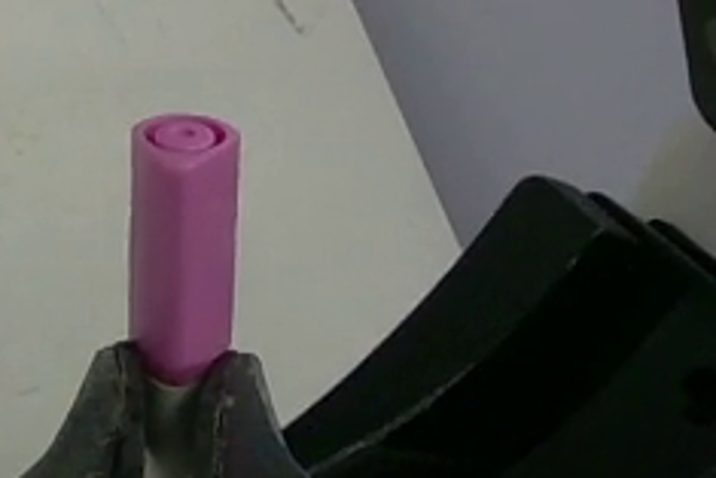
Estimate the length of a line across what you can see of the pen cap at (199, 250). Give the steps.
Actual size: about 1.2 cm
Endpoints: (132, 249), (236, 252)
Size in the image = sqrt((236 - 132)^2 + (252 - 249)^2) = 104 px
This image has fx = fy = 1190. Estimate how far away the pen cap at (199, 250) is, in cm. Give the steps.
Distance = focal length * actual size / size in the image = 1190 * 1.2 / 104 = 13.7 cm
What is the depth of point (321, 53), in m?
0.73
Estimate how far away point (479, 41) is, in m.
0.81
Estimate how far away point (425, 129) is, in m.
0.84
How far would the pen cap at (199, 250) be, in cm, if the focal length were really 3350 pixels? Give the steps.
Distance = focal length * actual size / size in the image = 3350 * 1.2 / 104 = 38.7 cm
